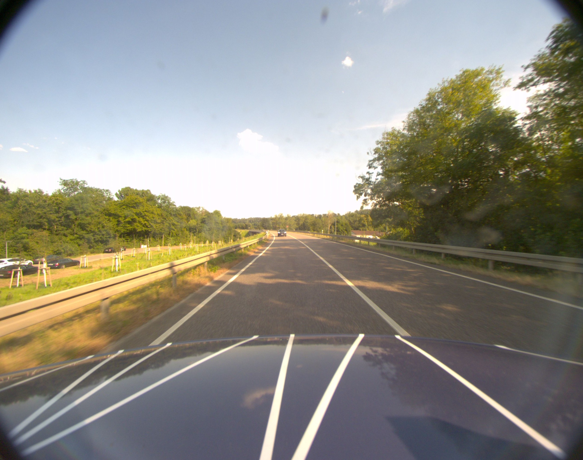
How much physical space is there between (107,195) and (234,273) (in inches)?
3324

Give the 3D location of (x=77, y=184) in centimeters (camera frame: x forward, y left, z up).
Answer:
(6595, 6935, 1554)

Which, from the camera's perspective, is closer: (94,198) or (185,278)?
(185,278)

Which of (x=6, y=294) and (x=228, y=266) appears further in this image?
(x=6, y=294)

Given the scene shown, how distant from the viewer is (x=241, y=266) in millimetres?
9374

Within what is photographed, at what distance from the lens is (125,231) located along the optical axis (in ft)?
211

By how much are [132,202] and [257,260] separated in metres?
71.0

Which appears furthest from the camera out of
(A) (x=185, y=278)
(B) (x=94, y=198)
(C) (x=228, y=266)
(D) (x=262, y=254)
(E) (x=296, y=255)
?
(B) (x=94, y=198)

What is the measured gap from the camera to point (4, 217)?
34013mm

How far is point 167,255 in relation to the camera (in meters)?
42.0

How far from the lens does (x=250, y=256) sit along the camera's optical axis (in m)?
12.9

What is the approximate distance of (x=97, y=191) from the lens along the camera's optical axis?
205 ft

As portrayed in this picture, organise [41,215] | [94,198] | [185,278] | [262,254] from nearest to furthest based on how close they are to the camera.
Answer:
[185,278], [262,254], [41,215], [94,198]

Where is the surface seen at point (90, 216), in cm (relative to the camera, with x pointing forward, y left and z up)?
(5107, 5050, 388)

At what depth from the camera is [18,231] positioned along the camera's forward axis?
108ft

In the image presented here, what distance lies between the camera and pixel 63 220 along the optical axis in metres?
44.4

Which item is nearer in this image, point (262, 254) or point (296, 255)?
point (296, 255)

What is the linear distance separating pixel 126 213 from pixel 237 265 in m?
69.5

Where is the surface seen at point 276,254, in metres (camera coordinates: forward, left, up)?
(13.56, 1.10, -1.49)

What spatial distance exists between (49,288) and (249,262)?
64.3 ft

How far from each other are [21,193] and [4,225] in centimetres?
889

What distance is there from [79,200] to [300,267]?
61.2 m

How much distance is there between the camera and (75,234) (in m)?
45.7
